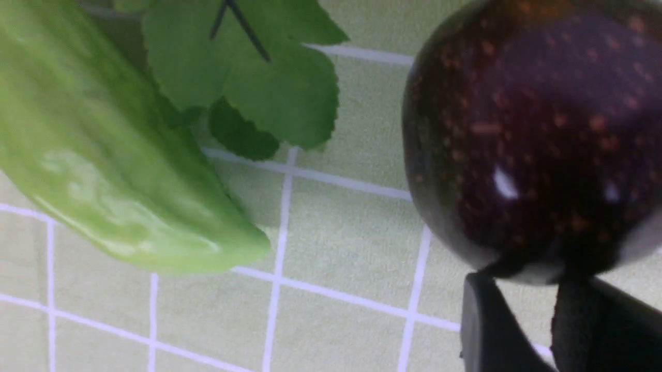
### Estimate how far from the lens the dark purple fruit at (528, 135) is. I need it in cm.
8.2 centimetres

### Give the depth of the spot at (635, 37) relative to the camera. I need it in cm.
7.9 centimetres

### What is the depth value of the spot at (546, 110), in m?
0.081 metres

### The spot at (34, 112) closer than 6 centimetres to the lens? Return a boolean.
false

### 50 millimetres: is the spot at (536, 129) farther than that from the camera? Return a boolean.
true

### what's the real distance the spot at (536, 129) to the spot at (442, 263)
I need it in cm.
8.0 centimetres

